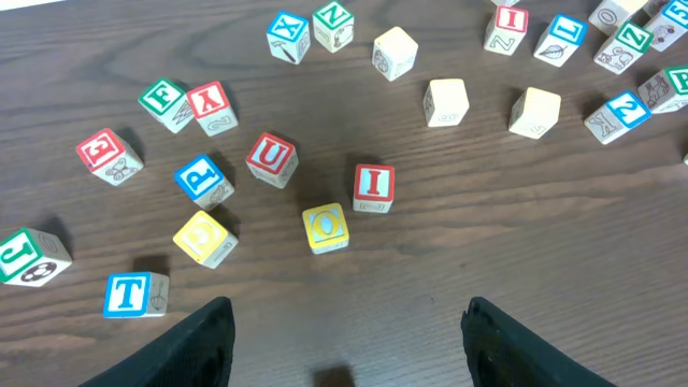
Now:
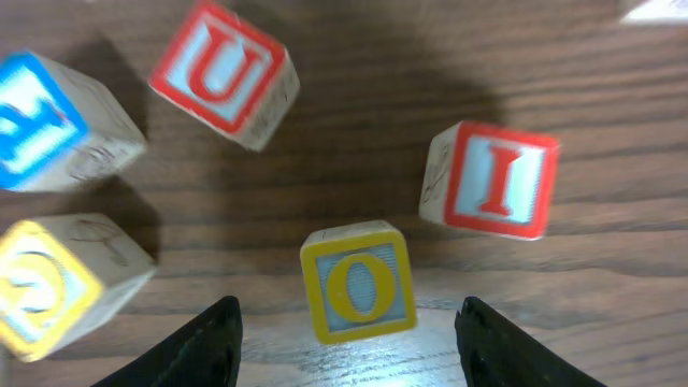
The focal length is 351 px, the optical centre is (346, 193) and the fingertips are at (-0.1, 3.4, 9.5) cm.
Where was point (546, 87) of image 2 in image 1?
[401, 154]
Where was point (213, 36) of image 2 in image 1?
[267, 143]
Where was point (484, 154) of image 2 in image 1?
[367, 173]
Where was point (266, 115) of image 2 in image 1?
[287, 170]
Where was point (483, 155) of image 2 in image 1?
[367, 174]
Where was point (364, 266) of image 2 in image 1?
[326, 216]
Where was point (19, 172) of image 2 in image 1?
[196, 195]
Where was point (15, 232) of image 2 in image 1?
[196, 215]
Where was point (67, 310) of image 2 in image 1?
[213, 243]
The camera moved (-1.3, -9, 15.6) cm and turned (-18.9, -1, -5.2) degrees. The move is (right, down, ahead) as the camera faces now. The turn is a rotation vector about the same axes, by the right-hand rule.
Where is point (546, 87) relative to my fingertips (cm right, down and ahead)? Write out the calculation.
Same point in image 1: (401, 154)
Lens distortion: small
Without the rotation = (401, 154) rotated by (18.9, 1, 5.2) degrees = (422, 34)
Shift in x = 422 - 546 = -124 px
Pixels from centre = 422 - 346 = 76 px
Depth = (focal length · move right - pixels from centre · move ahead) / shift = (351 · (-1.3) - 76 · 15.6) / (-124) = (-456.3 - 1185.6) / (-124) = -1641.9 / (-124) = 13.2 cm
Right of the camera = (x - centre x) · depth / focal length = (546 - 346) · 13.2 / 351 = 7.5 cm
Down from the camera = (y - centre y) · depth / focal length = (87 - 193) · 13.2 / 351 = -4.0 cm
Offset = (right, down, depth) - fingertips = (7.5, -4.0, 13.2) - (-0.1, 3.4, 9.5) = (7.6, -7.4, 3.7) cm
If I closed now, would that point be between the fingertips? no
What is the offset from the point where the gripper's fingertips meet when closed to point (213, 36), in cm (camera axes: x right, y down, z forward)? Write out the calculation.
Same point in image 1: (267, 143)
Lens distortion: small
Without the rotation = (267, 143) rotated by (18.9, 1, 5.2) degrees = (276, 7)
Shift in x = 276 - 213 = 63 px
Pixels from centre = 276 - 346 = -70 px
Depth = (focal length · move right - pixels from centre · move ahead) / shift = (351 · (-1.3) - (-70) · 15.6) / 63 = (-456.3 - (-1092)) / 63 = 635.7 / 63 = 10.1 cm
Right of the camera = (x - centre x) · depth / focal length = (213 - 346) · 10.1 / 351 = -3.8 cm
Down from the camera = (y - centre y) · depth / focal length = (36 - 193) · 10.1 / 351 = -4.5 cm
Offset = (right, down, depth) - fingertips = (-3.8, -4.5, 10.1) - (-0.1, 3.4, 9.5) = (-3.7, -7.9, 0.6) cm
If I closed now, would that point be between the fingertips? no
